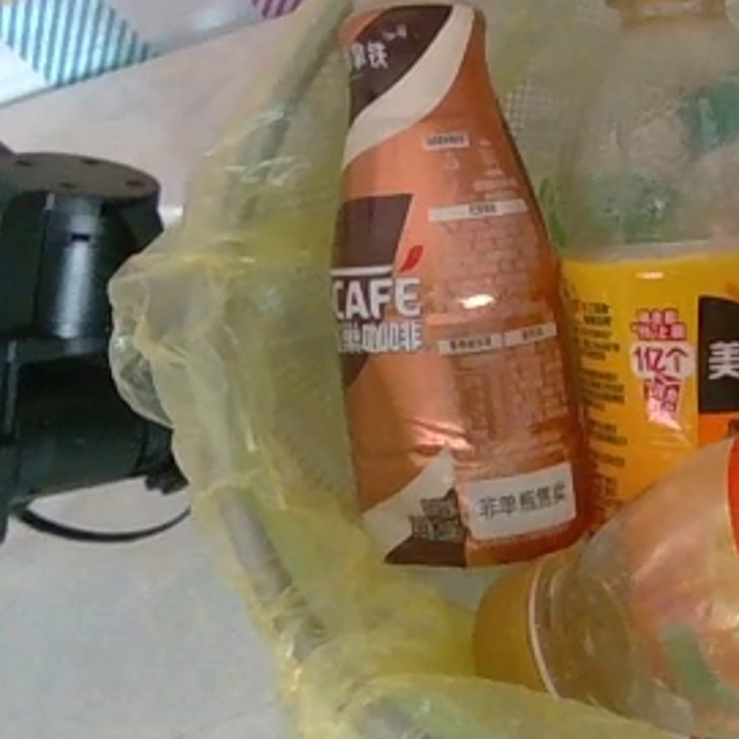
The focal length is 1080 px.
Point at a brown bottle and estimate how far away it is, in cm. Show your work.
Pixel: (467, 454)
Endpoints: (335, 245), (541, 216)
Apparent size = sqrt((541 - 335)^2 + (245 - 216)^2) = 208 px
Actual size: about 5.0 cm
Distance = focal length * actual size / apparent size = 1080 * 5.0 / 208 = 26.0 cm
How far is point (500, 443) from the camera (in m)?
0.24
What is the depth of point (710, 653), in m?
0.19
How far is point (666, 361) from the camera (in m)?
0.24
